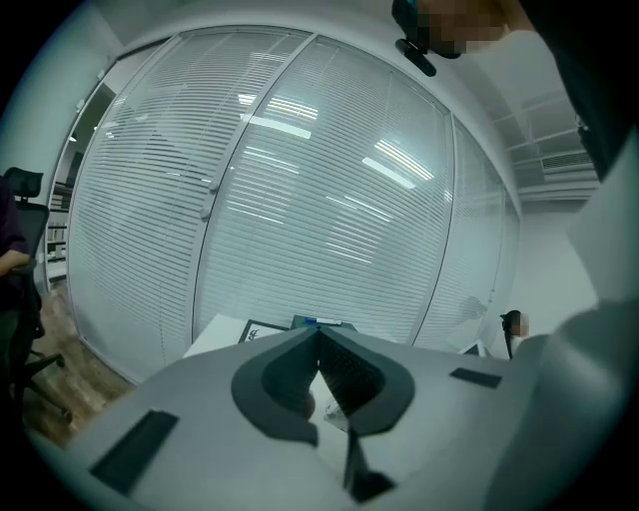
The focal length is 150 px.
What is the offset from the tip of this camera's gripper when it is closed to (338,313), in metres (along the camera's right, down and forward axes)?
(0.068, 0.182, 0.449)

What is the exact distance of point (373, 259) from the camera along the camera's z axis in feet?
1.874

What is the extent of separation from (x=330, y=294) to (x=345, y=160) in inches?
20.16

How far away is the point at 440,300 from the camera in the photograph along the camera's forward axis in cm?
69.4

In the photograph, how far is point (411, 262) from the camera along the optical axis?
0.618m

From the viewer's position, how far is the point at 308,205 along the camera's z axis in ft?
1.626

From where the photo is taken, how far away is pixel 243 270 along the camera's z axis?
18.42 inches

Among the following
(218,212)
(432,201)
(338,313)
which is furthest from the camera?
(432,201)

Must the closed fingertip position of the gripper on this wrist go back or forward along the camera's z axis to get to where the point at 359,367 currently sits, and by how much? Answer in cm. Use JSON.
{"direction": "back", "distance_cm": 5.1}

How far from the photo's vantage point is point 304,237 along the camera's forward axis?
0.503 metres

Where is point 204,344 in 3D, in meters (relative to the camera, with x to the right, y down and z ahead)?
(-0.295, 0.234, 0.292)

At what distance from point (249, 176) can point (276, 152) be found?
0.126 meters

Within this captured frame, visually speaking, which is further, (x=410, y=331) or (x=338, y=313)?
(x=410, y=331)

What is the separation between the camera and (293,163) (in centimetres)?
47.0

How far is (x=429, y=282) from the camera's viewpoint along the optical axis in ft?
2.161

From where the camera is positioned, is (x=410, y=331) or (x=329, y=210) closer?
(x=329, y=210)

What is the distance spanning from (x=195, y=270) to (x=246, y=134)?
50.8 centimetres

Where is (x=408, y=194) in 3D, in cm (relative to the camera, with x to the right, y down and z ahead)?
(39.6, -26.5, 58.3)

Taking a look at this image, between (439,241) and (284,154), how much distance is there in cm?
81.7

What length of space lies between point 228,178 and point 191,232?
0.719ft

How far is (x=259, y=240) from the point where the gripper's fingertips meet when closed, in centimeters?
42.7

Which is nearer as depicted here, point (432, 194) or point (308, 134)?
point (308, 134)

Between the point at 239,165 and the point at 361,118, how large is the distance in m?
0.544

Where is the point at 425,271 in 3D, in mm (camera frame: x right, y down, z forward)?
(522, 90, 645)

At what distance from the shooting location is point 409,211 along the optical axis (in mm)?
591

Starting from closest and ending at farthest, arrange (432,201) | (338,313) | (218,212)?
1. (218,212)
2. (338,313)
3. (432,201)

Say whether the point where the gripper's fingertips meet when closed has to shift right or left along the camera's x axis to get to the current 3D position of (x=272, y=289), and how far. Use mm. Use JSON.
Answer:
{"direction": "left", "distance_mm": 171}
